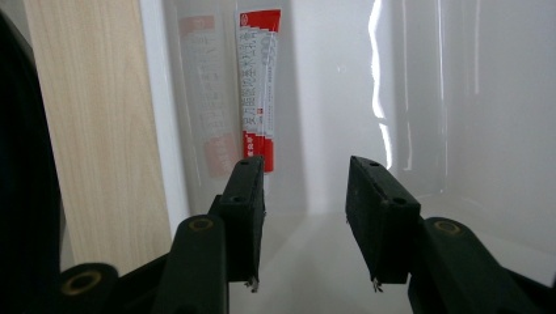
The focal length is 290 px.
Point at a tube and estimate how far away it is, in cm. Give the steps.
Pixel: (258, 92)
Opposite edges: (239, 88), (273, 90)
Size in the image = sqrt((273 - 239)^2 + (90 - 88)^2) = 34 px
Physical size ≈ 2.4 cm
Depth = focal length * physical size / size in the image = 290 * 2.4 / 34 = 20.5 cm
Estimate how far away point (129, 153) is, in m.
0.223
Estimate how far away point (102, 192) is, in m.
0.226
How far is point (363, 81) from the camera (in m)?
0.217
